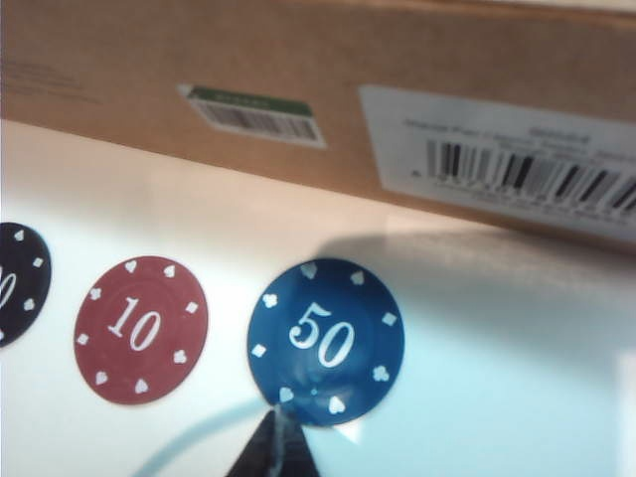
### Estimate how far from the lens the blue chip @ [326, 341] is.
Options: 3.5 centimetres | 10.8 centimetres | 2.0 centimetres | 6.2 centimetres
10.8 centimetres

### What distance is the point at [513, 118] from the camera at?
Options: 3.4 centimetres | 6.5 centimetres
6.5 centimetres

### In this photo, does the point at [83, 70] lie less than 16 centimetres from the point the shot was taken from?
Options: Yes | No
Yes

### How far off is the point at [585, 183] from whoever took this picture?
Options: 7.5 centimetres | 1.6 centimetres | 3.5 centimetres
7.5 centimetres

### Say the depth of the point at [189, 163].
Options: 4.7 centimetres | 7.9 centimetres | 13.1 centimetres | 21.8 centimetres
13.1 centimetres

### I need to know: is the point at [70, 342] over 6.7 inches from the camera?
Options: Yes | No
No

